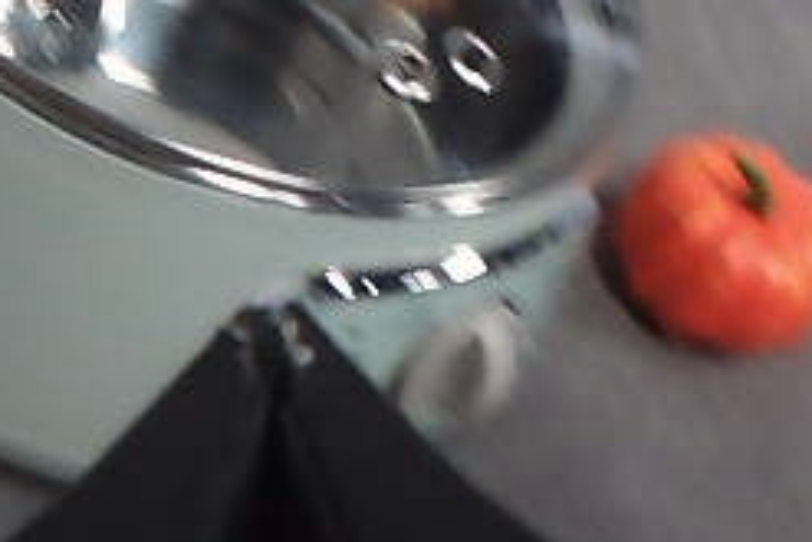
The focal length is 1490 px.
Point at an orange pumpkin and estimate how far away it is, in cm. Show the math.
Position in the image: (731, 248)
Endpoints: (666, 331), (793, 172)
Apparent size = sqrt((793 - 666)**2 + (331 - 172)**2) = 203 px
Physical size ~ 7.5 cm
Depth = focal length * physical size / apparent size = 1490 * 7.5 / 203 = 55.0 cm
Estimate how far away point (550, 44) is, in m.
0.458
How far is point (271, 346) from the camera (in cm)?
12.1
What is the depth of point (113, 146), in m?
0.324
